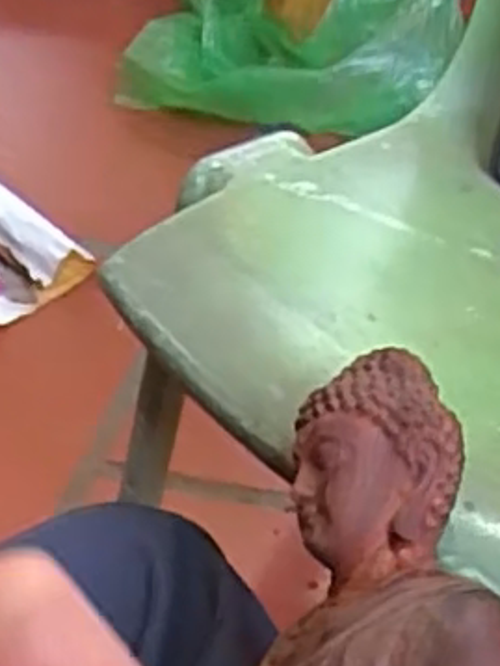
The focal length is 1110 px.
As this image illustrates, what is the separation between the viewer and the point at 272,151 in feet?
1.848

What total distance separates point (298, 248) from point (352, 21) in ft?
2.014

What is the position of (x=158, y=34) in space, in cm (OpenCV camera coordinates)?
(-8.5, -27.5, 110.7)

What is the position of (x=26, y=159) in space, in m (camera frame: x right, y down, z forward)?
(-0.219, -0.167, 1.140)

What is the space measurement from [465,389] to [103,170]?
0.750 metres

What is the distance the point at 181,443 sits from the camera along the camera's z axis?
760 millimetres

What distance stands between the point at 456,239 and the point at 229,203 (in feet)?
0.351

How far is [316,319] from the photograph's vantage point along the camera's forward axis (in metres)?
0.469

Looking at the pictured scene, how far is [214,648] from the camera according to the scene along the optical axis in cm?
41.0

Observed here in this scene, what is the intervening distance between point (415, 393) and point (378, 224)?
0.186m

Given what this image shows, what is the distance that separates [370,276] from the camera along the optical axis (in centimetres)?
49.2

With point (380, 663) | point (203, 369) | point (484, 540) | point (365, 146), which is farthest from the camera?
point (365, 146)

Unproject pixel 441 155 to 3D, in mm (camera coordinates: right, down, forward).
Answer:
(97, -88, 580)

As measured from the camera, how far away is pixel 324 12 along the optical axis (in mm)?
1108

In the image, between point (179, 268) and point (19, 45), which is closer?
point (179, 268)

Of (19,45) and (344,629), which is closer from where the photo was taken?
(344,629)

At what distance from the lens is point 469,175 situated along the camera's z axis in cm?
57.1

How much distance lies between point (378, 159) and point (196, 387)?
18.0 centimetres

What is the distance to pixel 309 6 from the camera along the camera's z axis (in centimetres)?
113.1

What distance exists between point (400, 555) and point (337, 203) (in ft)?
0.769

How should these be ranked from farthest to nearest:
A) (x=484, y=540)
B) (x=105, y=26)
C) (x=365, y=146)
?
(x=105, y=26), (x=365, y=146), (x=484, y=540)

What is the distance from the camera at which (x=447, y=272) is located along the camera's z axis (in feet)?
1.669

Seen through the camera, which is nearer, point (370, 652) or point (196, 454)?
point (370, 652)
